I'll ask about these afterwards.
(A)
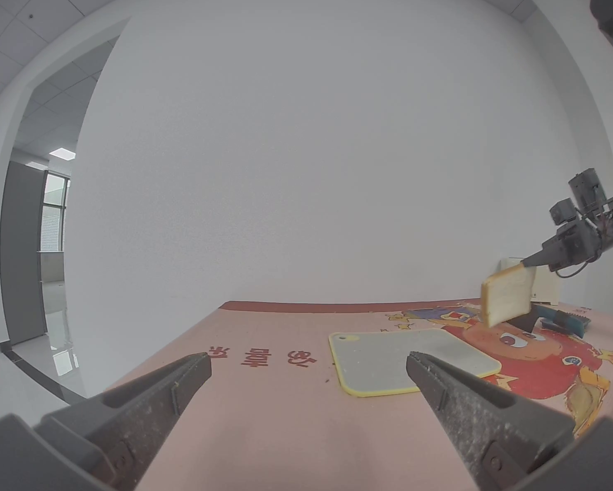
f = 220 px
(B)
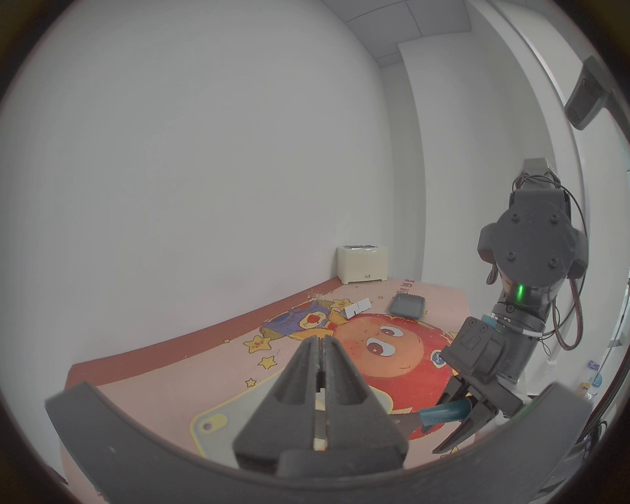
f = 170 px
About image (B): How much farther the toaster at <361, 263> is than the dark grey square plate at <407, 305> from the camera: 24cm.
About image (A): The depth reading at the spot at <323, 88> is 69cm.
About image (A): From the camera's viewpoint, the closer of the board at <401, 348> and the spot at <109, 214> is the board at <401, 348>.
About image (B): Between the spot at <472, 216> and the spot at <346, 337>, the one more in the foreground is the spot at <346, 337>.
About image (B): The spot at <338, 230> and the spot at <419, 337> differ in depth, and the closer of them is the spot at <419, 337>.
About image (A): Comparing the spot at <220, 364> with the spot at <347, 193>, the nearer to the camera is the spot at <220, 364>.
